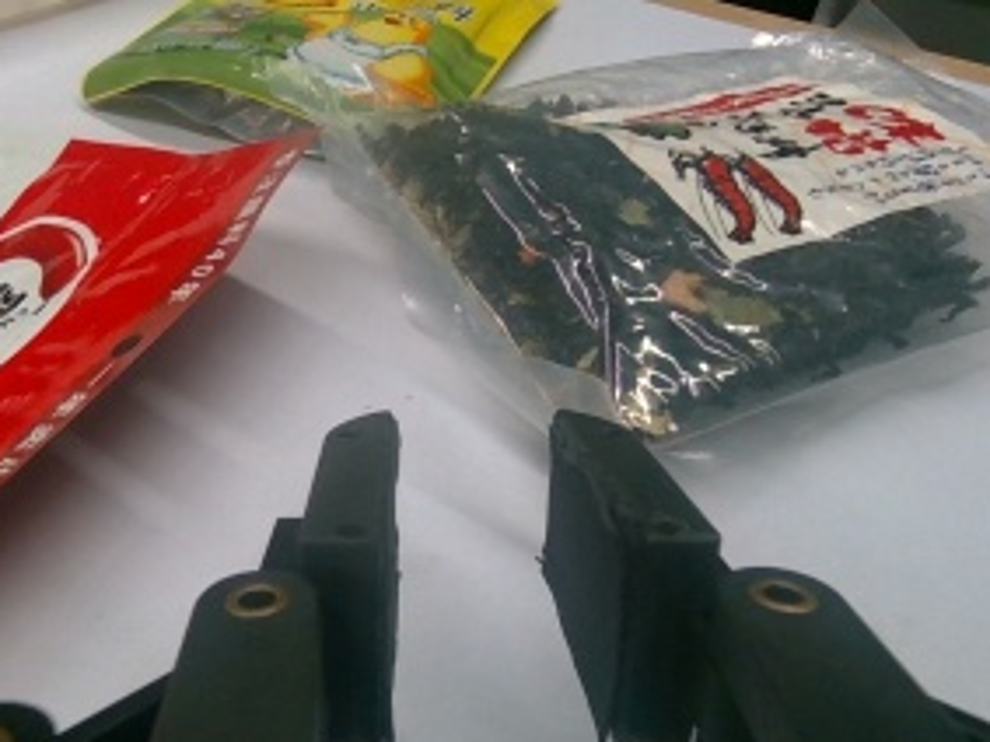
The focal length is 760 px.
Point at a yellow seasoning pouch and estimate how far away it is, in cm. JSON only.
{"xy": [390, 54], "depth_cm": 29.0}
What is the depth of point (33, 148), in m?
0.256
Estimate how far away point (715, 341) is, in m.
0.174
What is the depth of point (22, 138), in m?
0.262
